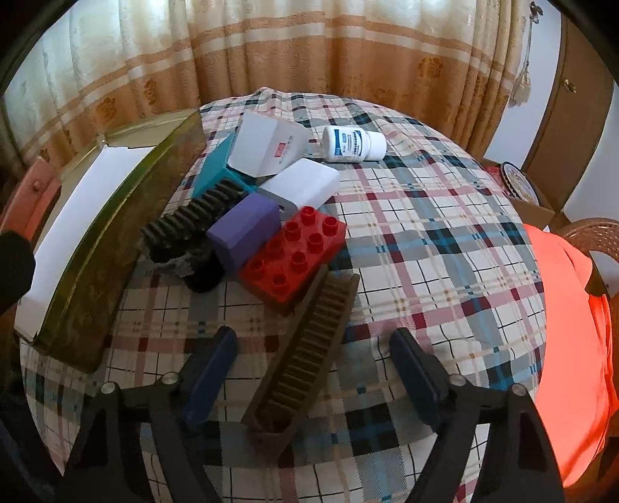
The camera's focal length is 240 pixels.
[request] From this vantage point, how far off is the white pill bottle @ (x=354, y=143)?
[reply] Approx. 18.7 centimeters
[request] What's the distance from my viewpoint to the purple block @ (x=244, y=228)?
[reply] Approx. 11.4 centimeters
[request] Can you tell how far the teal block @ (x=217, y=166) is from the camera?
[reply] Approx. 14.5 centimeters
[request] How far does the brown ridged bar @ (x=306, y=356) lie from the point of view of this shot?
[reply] Approx. 10.3 centimeters
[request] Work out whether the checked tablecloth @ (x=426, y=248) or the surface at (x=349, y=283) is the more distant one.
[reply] The checked tablecloth @ (x=426, y=248)
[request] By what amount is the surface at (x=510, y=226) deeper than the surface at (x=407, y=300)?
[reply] Approx. 2.7 centimeters
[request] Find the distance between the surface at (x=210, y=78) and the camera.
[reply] Approx. 40.9 centimeters
